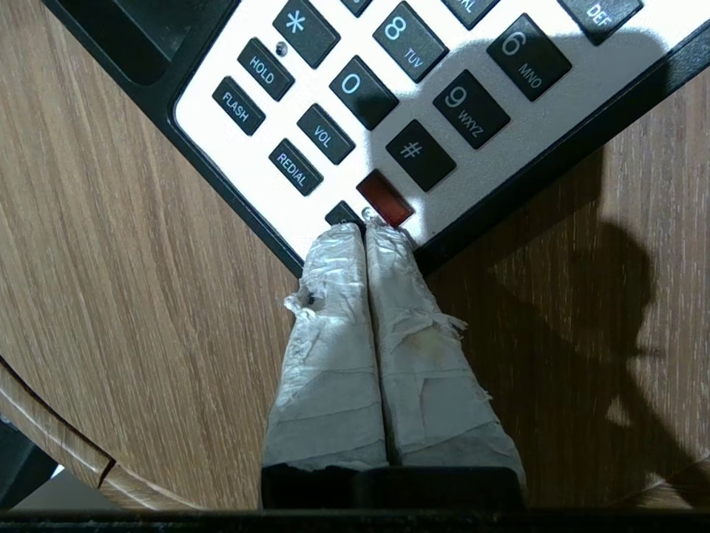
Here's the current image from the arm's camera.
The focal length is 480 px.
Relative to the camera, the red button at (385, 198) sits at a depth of 121 millimetres.
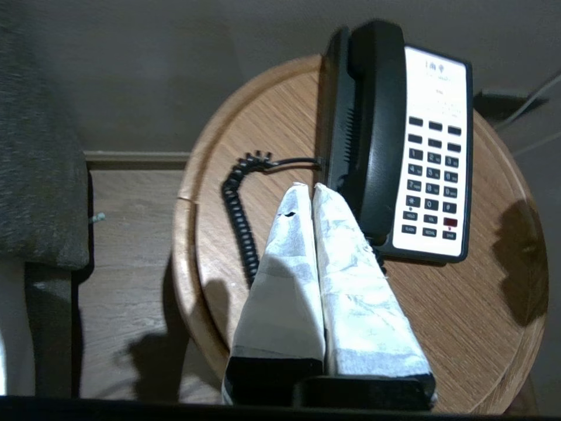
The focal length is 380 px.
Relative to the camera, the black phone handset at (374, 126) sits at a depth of 315 millimetres.
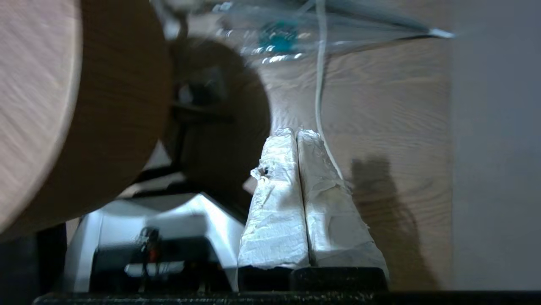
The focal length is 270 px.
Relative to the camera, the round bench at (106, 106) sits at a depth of 246 millimetres.
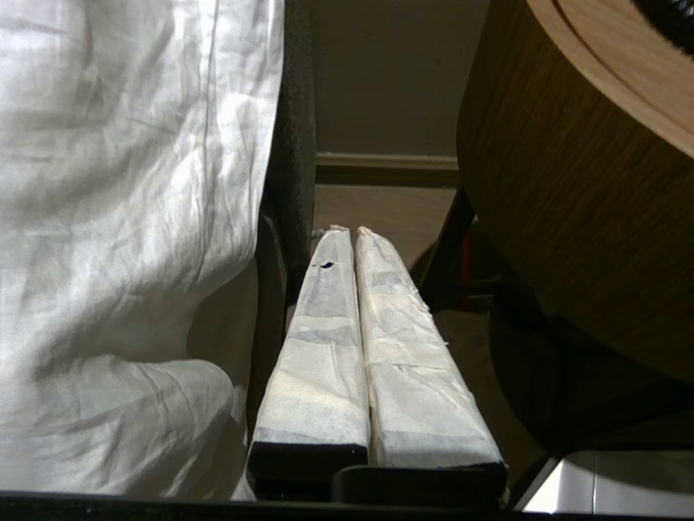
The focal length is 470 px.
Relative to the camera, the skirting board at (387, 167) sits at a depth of 872 millimetres.
